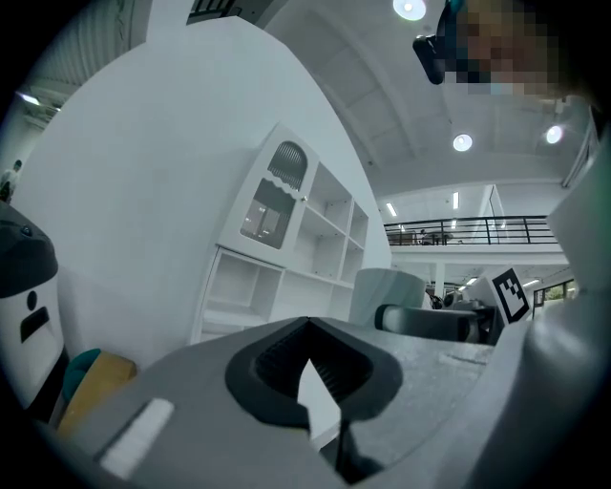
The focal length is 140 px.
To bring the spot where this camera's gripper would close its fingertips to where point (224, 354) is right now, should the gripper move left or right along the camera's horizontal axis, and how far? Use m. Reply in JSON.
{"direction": "left", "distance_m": 0.046}

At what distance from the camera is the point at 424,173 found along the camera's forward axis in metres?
3.779

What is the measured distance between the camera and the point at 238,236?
45.9 cm

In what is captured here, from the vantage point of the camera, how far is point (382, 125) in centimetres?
332.5

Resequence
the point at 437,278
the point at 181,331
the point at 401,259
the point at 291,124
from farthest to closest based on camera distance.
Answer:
the point at 401,259
the point at 437,278
the point at 291,124
the point at 181,331

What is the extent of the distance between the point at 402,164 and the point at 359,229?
16.785 feet

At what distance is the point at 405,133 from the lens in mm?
3310

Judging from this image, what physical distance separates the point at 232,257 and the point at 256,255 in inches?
9.60

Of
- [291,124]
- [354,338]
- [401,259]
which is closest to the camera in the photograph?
[354,338]

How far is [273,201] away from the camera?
560mm

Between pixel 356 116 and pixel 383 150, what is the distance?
1.395 metres

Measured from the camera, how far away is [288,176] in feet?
1.986

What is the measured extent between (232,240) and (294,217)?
0.918 feet

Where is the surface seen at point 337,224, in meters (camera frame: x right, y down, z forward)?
(0.219, -0.137, 0.984)

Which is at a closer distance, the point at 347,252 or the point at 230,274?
the point at 230,274

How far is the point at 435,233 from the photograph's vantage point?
3340 mm

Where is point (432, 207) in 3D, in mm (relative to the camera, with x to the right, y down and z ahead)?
(4877, -1421, 4405)

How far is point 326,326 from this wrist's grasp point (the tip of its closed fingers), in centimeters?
2.1

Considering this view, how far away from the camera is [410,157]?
3.863m

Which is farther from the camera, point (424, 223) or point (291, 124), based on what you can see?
point (424, 223)

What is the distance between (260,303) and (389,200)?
5475 mm

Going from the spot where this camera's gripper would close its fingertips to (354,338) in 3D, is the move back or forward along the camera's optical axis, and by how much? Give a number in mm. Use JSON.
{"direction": "back", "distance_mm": 39}

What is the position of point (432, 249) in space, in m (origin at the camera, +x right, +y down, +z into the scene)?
(3.130, 0.127, 2.885)

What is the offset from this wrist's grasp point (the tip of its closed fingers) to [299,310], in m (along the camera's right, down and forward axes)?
(-0.054, 0.400, 0.822)

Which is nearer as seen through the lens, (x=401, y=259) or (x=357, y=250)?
(x=357, y=250)

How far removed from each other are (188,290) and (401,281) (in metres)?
0.753

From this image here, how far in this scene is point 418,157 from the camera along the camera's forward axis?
3.763 meters
